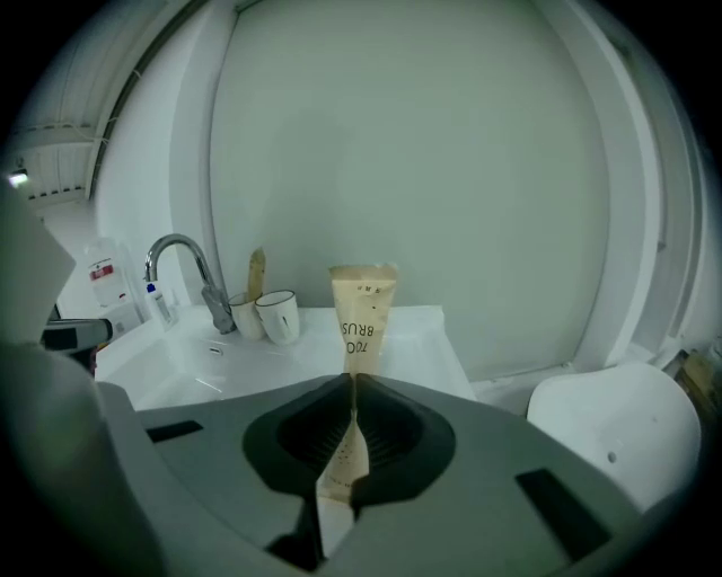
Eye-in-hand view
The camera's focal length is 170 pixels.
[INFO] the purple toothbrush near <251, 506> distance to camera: Not in the image.
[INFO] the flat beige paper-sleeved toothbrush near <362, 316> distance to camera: 4.5 inches.
